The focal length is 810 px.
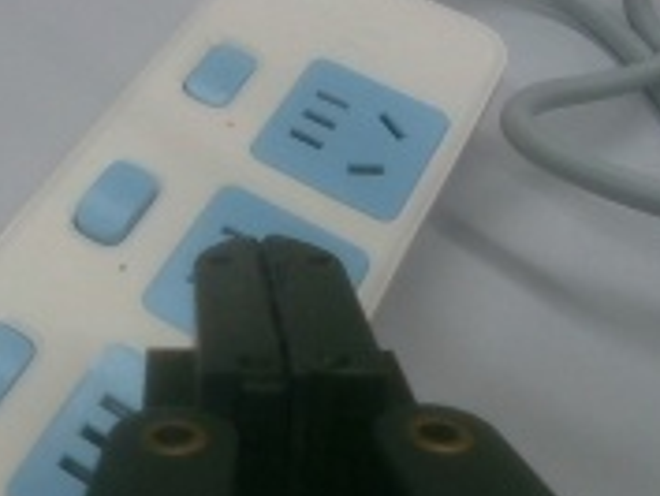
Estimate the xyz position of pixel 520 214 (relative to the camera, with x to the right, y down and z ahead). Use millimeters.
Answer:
(47, -8, 216)

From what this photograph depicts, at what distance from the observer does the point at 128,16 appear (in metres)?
0.227

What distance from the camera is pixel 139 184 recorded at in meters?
0.162

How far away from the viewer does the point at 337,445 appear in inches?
3.24

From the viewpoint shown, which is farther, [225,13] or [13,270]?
[225,13]

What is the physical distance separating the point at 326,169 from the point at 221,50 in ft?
0.131

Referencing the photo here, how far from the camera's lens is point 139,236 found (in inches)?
6.21

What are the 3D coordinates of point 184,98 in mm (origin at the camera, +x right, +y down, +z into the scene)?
(-33, -33, 178)

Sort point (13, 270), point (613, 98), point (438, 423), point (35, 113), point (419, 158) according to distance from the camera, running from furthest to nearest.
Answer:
point (613, 98) → point (35, 113) → point (419, 158) → point (13, 270) → point (438, 423)

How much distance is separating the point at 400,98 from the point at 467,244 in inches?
1.66

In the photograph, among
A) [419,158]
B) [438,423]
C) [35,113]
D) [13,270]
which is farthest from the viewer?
[35,113]

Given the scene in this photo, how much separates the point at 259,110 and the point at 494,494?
12.7 cm

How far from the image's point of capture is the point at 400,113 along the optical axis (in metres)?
0.185

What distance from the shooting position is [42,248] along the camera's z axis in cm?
15.3

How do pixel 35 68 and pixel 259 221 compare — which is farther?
pixel 35 68

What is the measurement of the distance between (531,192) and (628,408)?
5.8cm

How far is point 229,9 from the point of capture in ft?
0.638

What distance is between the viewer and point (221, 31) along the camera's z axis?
0.190 metres

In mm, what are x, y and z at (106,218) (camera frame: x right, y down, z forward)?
(-45, -6, 156)

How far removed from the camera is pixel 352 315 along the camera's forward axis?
0.094 metres

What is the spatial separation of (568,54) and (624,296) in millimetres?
79

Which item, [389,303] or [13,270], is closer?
[13,270]

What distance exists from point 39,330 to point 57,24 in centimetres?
11.3
